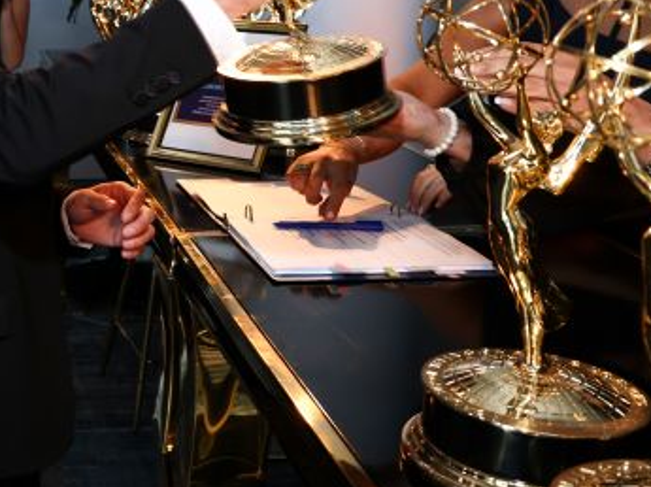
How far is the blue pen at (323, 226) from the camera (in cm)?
191.8
